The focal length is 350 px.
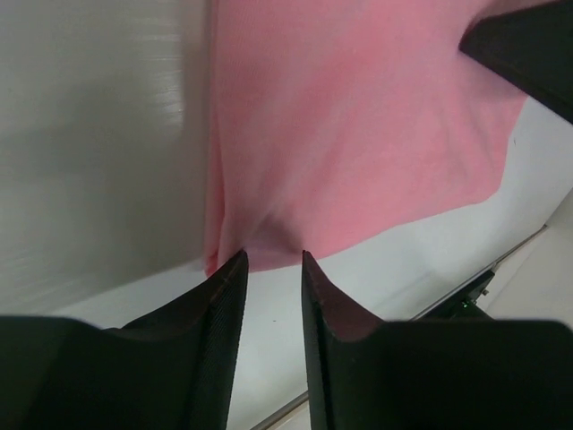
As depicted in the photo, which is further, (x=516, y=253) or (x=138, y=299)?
(x=516, y=253)

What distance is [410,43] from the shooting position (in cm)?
13.8

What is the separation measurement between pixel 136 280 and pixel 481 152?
0.687ft

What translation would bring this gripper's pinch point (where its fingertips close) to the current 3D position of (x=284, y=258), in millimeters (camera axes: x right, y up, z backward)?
(5, -3, -22)

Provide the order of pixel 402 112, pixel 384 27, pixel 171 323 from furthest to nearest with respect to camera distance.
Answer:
pixel 402 112 → pixel 384 27 → pixel 171 323

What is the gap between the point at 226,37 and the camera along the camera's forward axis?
95mm

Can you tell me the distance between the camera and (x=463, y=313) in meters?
0.50

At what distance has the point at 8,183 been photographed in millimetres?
86

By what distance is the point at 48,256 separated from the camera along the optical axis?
103 millimetres

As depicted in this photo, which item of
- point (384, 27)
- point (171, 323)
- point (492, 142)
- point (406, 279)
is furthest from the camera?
point (406, 279)

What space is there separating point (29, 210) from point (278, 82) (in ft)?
0.26

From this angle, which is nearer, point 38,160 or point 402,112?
point 38,160

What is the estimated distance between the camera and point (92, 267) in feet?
0.38

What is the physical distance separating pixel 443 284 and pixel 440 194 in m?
0.24

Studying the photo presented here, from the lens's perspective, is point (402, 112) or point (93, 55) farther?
point (402, 112)

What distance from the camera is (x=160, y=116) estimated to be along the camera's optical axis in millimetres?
99

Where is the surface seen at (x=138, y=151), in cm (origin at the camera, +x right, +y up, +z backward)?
(-4.3, 1.9, -10.1)

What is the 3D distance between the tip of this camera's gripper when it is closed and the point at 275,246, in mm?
12

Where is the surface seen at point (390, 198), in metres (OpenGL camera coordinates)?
(0.057, 0.011, -0.192)

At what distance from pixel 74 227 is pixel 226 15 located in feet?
0.24

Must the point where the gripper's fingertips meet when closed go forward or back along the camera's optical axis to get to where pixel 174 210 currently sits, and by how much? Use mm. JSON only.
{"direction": "back", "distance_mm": 29}

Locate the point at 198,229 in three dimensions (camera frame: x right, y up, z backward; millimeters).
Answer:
(-33, -4, -133)

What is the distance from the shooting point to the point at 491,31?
0.452 feet

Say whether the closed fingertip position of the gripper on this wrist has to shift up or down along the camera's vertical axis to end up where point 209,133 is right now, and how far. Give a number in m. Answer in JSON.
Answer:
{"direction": "up", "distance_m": 0.043}

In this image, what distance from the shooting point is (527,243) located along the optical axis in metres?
0.59

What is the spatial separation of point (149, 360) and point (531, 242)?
712 mm
